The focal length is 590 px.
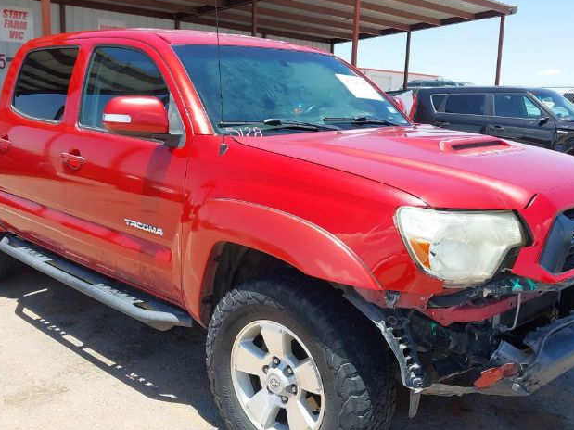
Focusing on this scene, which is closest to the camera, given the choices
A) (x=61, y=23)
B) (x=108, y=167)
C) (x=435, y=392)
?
(x=435, y=392)

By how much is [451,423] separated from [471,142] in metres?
1.44

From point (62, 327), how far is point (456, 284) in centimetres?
302

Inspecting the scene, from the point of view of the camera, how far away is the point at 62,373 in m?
3.44

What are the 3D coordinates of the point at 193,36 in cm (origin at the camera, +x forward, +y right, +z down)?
(329, -52, -100)

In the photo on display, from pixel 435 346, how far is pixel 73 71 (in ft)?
8.94

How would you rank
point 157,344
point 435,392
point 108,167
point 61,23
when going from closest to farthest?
1. point 435,392
2. point 108,167
3. point 157,344
4. point 61,23

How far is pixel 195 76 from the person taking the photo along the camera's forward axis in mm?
2980

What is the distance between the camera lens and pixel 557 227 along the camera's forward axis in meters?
2.19

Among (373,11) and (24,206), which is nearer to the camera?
(24,206)

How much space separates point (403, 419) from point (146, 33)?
249cm

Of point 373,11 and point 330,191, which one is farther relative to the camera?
point 373,11

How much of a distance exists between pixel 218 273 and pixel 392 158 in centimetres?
96

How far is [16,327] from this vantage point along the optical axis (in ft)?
13.4

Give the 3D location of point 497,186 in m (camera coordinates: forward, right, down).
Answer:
(2.17, 0.77, -0.10)

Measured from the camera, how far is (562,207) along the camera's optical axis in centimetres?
223

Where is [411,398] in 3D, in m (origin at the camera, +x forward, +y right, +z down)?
(2.19, 0.46, 0.68)

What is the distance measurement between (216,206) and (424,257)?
0.95 metres

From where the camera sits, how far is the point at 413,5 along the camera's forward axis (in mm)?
16188

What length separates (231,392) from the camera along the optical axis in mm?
2624

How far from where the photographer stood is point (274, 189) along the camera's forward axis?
2361 mm

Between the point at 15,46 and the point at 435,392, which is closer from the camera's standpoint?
the point at 435,392

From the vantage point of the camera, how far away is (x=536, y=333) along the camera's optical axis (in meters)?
2.26
